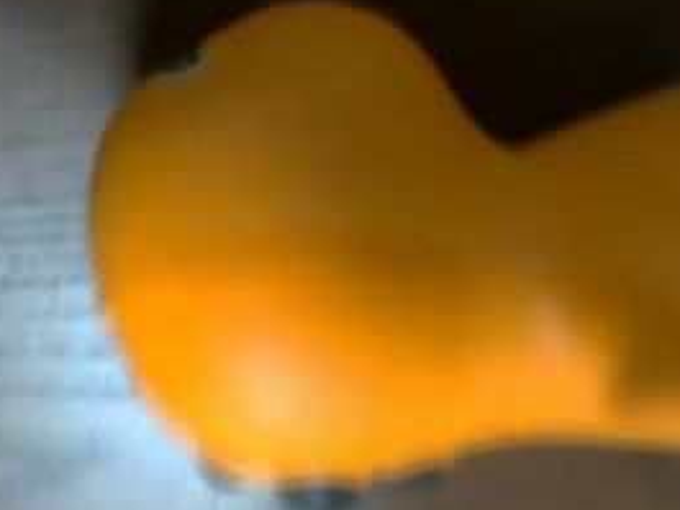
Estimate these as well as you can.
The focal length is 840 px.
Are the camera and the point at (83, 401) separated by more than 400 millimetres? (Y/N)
N
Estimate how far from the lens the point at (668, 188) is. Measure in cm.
Maybe 11.7 centimetres.
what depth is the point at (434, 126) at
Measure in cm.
It's about 11.4 centimetres away.
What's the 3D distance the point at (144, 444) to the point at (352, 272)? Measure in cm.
9.5 centimetres or so.
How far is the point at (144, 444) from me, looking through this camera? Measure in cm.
17.9 centimetres or so.
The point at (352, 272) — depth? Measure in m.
Roughly 0.105 metres.
